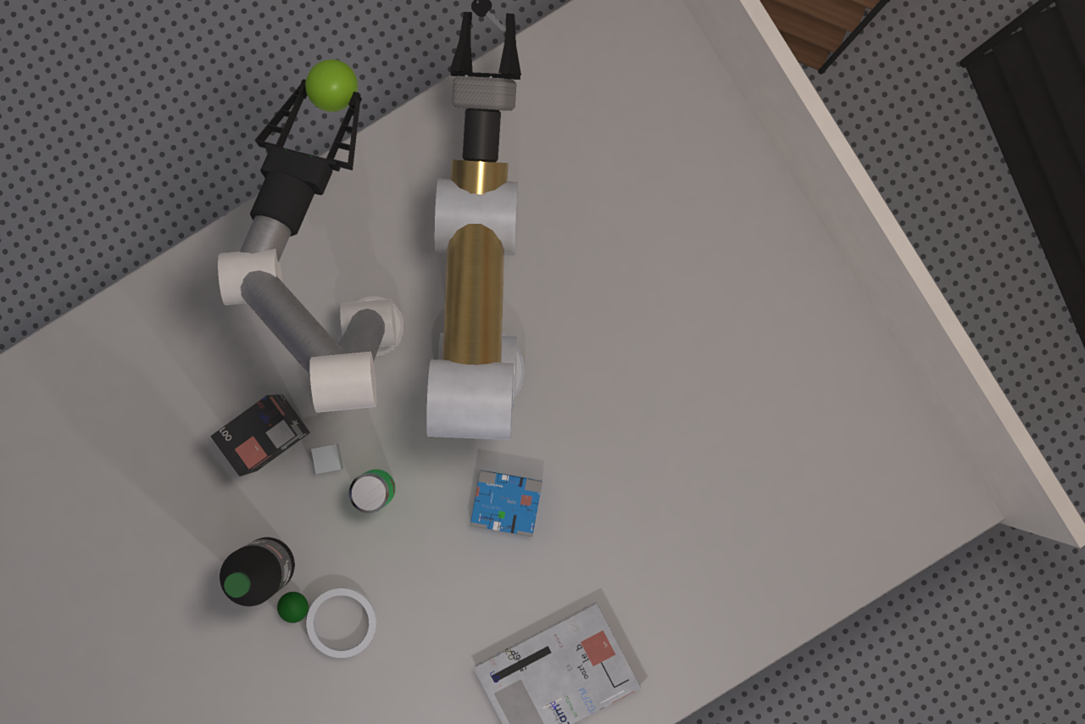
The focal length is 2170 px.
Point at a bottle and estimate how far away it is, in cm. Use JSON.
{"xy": [257, 571], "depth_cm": 275.6}
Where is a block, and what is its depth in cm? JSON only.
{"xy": [327, 459], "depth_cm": 295.1}
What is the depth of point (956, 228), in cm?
364.9
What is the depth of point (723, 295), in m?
2.99
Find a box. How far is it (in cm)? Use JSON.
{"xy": [506, 503], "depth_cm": 295.8}
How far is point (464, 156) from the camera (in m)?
2.71
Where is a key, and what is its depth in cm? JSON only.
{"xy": [485, 10], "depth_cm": 270.6}
